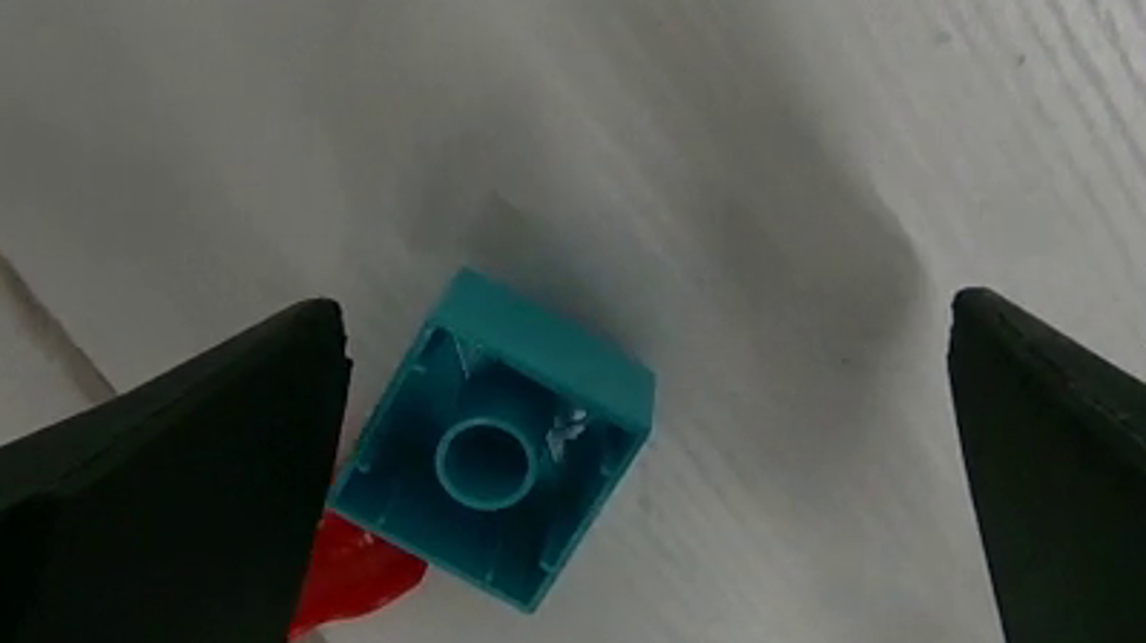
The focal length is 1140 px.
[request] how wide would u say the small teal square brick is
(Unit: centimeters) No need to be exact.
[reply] 3cm.
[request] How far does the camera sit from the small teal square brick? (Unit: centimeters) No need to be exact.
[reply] 15cm.
